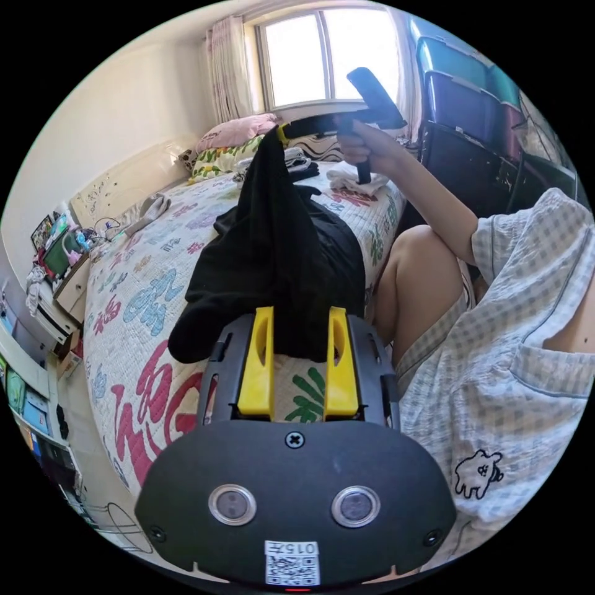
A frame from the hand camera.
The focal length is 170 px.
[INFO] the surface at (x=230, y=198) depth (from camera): 22 in
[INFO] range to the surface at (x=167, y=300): 10 in
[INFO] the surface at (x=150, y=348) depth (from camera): 8 in
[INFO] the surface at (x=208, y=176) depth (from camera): 44 in
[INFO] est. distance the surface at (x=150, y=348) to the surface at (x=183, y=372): 4 in
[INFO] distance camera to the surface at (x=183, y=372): 7 in
